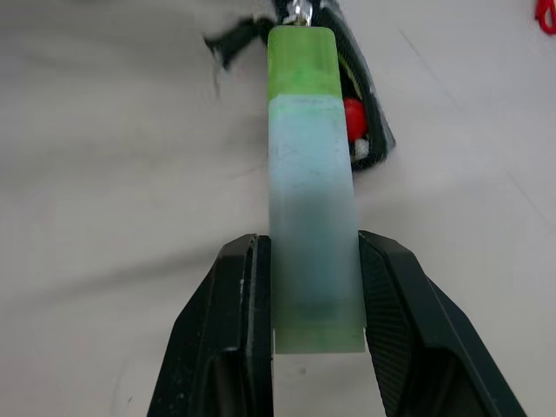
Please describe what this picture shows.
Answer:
Two black gripper fingers hold a long green and pale translucent object above a whitish surface, with a dark pouch-like item containing something red behind it.
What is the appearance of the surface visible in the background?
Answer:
A plain, whitish surface
So how far away from us is the spot at (279, 291) in this picture in centimeters? Digits only.
Answer:
8.5
Give me the depth of the spot at (164, 230). In centimeters, please. Digits only.
Answer:
18.0
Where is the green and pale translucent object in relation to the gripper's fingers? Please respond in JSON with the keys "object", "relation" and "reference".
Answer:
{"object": "green and pale translucent object", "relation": "between", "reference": "gripper fingers"}
The spot at (361, 349) is how far from the camera in centimeters? Digits only.
Answer:
8.1
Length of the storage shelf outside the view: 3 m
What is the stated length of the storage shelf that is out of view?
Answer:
3 m
What's the camera depth reading for the pale green highlighter at pixel (312, 200) in centimeters? Digits only.
Answer:
9.5
